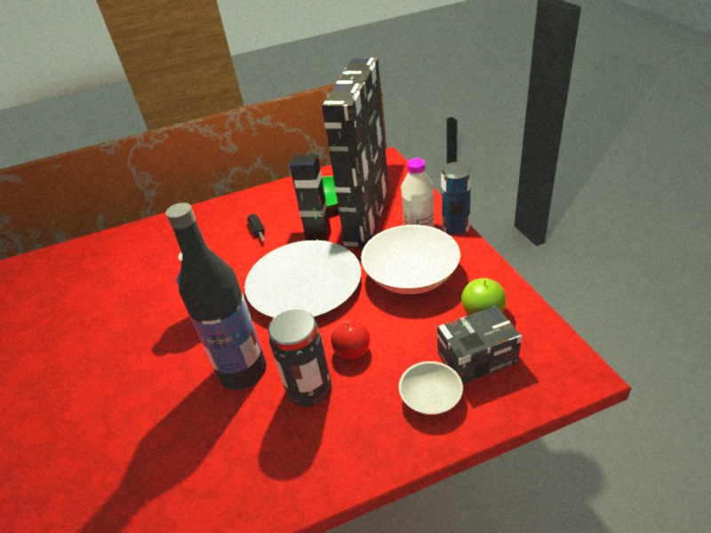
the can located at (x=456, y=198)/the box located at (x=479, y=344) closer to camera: the box
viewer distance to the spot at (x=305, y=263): 99 centimeters
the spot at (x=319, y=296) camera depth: 92 centimeters
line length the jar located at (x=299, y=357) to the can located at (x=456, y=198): 44 centimeters
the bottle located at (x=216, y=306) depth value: 68 centimeters
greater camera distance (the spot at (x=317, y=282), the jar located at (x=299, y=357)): the spot at (x=317, y=282)
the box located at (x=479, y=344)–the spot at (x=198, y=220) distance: 70 centimeters
